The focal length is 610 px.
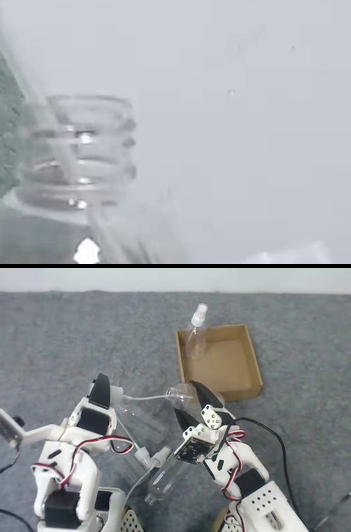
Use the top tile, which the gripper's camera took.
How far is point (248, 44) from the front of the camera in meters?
0.458

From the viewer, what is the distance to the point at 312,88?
44.3cm

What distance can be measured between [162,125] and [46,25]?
13.1 centimetres

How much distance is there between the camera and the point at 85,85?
0.501 meters

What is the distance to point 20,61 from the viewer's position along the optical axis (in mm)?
517

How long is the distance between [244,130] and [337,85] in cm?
6.9

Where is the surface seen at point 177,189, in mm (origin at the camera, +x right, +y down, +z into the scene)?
(2, 45, 482)

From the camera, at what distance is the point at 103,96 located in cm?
49.8

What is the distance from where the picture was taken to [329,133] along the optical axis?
1.446 ft

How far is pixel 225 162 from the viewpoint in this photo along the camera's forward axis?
1.532 ft

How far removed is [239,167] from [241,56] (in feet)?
0.266

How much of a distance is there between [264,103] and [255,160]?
4.1 centimetres

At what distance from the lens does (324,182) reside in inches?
17.48

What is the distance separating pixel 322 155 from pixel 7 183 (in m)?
0.218

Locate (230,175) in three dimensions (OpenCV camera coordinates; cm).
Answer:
(4.1, 3.3, 46.7)

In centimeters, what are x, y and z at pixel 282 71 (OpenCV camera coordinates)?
(7.4, -4.2, 45.0)

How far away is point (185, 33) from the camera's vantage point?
474 millimetres
